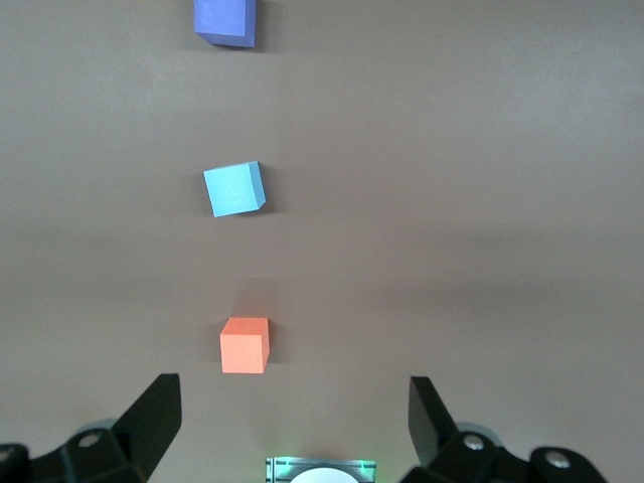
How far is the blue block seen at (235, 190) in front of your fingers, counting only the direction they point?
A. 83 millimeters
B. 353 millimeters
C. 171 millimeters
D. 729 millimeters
B.
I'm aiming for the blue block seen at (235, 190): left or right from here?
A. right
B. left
B.
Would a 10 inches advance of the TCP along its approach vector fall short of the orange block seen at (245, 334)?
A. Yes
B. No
A.
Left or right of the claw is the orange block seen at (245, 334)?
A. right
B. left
B.
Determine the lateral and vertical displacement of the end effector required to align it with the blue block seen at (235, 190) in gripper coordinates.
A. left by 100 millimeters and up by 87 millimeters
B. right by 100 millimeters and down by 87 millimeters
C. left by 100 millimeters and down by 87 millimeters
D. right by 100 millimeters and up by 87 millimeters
A.
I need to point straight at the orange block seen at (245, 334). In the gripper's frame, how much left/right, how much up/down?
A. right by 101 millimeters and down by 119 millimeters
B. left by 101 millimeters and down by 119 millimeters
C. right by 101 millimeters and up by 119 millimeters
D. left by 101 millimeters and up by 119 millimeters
B.
